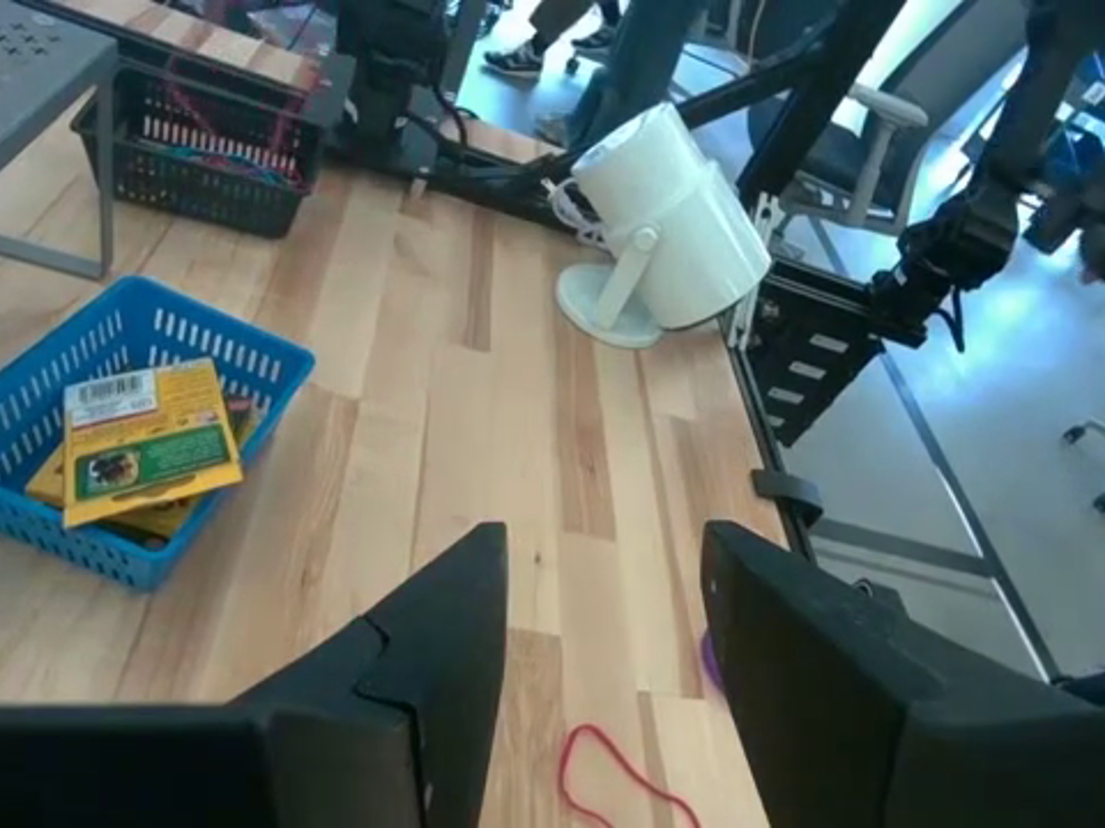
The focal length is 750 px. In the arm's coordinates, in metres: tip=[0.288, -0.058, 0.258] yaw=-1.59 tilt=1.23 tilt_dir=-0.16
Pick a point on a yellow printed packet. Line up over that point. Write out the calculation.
Yellow printed packet: at (150, 435)
Spot straight below the gripper: below the picture
Error right in the picture ≈ -0.130 m
Error up in the picture ≈ 0.184 m
Picture right, in the arm's axes = (cos(yaw), sin(yaw)) = (cos(-1.59), sin(-1.59)) = (-0.019, -1.000)
Picture up, in the arm's axes = (-sin(yaw), cos(yaw)) = (1.000, -0.019)
Move = error right × picture right + error up × picture up = -0.130 × (-0.019, -1.000) + 0.184 × (1.000, -0.019) = (0.186, 0.127) m
Goal = tip + move = (0.288, -0.058) + (0.186, 0.127) = (0.474, 0.069) m
Length of the move = √(0.186² + 0.127²) = 0.225 m
Lined up before moving (within 0.02 m)? 0.225 ≥ 0.02, so no
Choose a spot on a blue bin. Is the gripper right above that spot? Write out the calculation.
Blue bin: at (143, 325)
Spot straight below the gripper: below the picture
Error right in the picture ≈ -0.168 m
Error up in the picture ≈ 0.278 m
Picture right, in the arm's axes = (cos(yaw), sin(yaw)) = (cos(-1.59), sin(-1.59)) = (-0.019, -1.000)
Picture up, in the arm's axes = (-sin(yaw), cos(yaw)) = (1.000, -0.019)
Move = error right × picture right + error up × picture up = -0.168 × (-0.019, -1.000) + 0.278 × (1.000, -0.019) = (0.281, 0.163) m
Goal = tip + move = (0.288, -0.058) + (0.281, 0.163) = (0.569, 0.105) m
Length of the move = √(0.281² + 0.163²) = 0.325 m
Lined up (within 0.02 m)? 0.325 ≥ 0.02, so no
